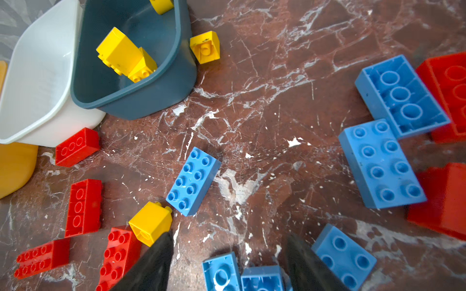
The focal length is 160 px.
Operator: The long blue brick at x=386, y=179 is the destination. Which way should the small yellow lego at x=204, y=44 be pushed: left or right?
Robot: Right
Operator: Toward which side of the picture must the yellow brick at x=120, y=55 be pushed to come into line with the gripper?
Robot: Right
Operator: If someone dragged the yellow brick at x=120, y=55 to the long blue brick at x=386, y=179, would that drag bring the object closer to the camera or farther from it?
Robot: Closer
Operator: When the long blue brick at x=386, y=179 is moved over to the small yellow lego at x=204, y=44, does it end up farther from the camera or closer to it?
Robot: Farther
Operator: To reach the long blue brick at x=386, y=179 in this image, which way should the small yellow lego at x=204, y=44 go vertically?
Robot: Down
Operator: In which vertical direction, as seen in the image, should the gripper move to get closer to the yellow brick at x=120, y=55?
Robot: Up
